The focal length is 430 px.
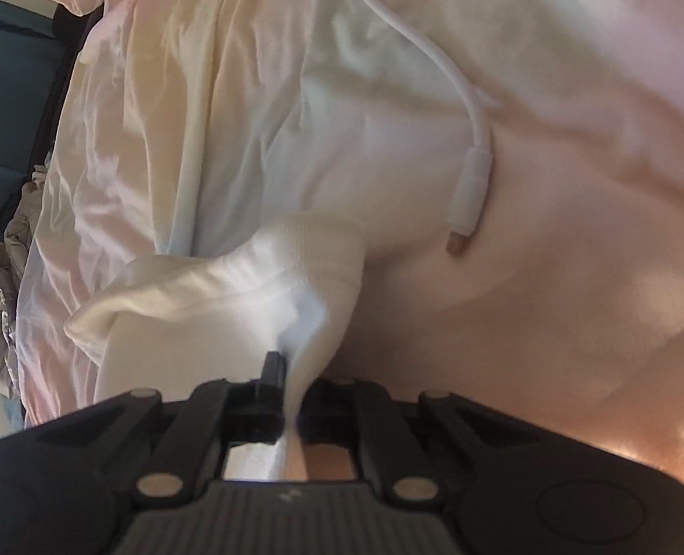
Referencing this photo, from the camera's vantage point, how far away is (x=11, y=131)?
117.7cm

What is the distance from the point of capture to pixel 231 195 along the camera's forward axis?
0.778ft

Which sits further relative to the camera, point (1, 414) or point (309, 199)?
point (1, 414)

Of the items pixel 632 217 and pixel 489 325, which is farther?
pixel 489 325

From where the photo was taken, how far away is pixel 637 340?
0.092 metres

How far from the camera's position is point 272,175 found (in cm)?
21.3

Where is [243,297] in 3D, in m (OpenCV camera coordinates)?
(-0.033, 0.007, 0.143)

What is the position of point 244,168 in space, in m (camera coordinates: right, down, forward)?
(-0.053, -0.061, 0.231)

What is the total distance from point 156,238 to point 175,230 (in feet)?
0.089

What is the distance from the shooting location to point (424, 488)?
59 millimetres

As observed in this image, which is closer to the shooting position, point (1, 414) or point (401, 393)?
point (401, 393)

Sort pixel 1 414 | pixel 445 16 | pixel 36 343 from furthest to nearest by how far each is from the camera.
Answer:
pixel 1 414, pixel 36 343, pixel 445 16

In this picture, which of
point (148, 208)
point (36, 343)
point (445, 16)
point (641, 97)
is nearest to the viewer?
point (641, 97)

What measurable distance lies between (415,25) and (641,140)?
98 millimetres

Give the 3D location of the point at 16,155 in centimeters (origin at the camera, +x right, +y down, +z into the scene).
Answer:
(-116.9, -44.1, 120.0)

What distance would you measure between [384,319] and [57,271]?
42.0 cm

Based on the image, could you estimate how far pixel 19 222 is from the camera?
2.972 feet

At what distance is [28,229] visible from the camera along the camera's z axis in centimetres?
91.0

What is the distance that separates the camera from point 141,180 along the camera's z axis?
12.08 inches

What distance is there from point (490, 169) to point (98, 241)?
1.190 ft

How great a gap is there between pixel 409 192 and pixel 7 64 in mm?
1791

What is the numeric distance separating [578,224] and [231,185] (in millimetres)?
189

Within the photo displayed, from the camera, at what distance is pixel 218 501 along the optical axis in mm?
54
